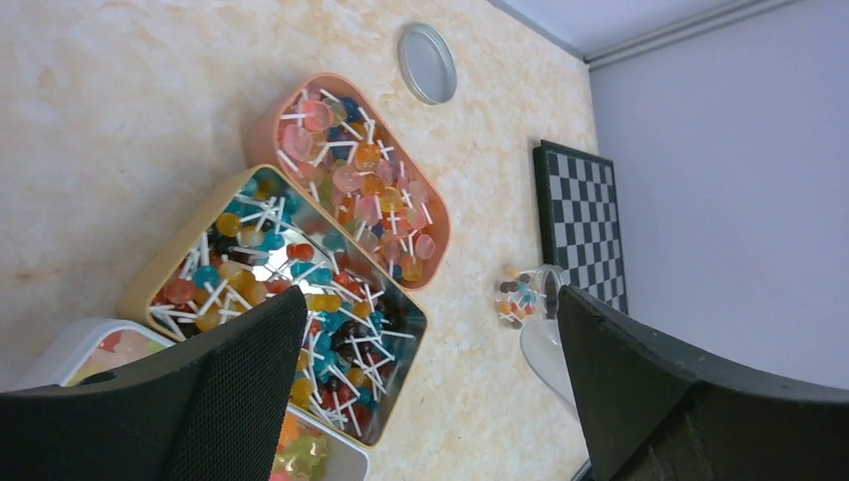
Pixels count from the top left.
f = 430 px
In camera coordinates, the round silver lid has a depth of 18.6 inches.
